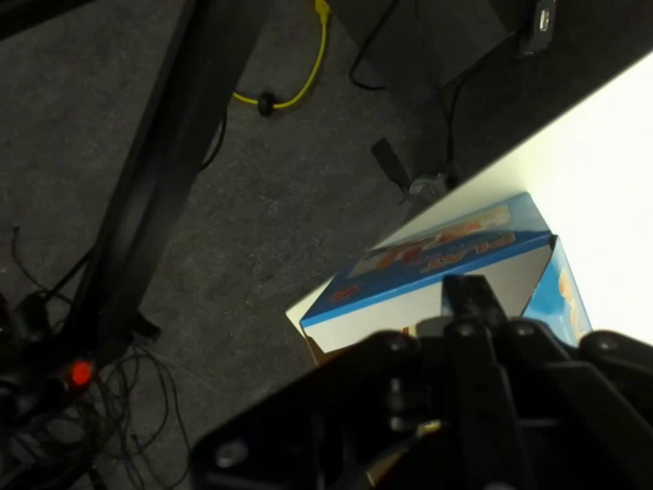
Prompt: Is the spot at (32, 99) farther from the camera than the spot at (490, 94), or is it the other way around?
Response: the spot at (32, 99)

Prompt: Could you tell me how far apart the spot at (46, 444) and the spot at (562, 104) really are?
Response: 2.29 m

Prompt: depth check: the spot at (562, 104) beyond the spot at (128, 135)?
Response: no

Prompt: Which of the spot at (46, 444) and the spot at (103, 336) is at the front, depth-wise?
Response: the spot at (103, 336)

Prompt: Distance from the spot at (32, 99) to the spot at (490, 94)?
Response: 1.43 m

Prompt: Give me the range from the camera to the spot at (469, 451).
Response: 0.08 m

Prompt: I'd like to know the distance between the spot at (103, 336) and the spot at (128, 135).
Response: 1.53 m

